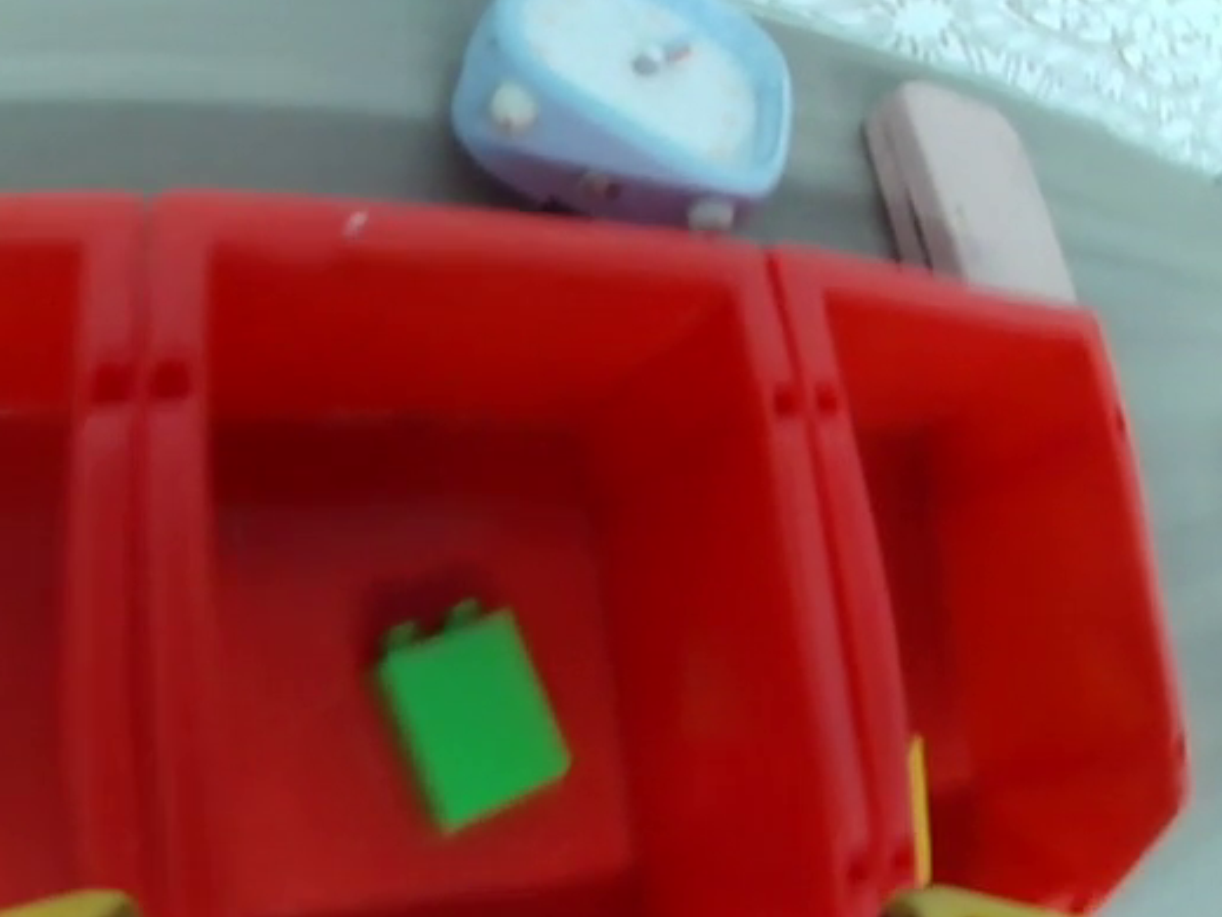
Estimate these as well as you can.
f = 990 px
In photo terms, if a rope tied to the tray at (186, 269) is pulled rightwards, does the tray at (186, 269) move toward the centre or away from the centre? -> toward the centre
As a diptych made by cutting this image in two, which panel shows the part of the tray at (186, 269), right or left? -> left
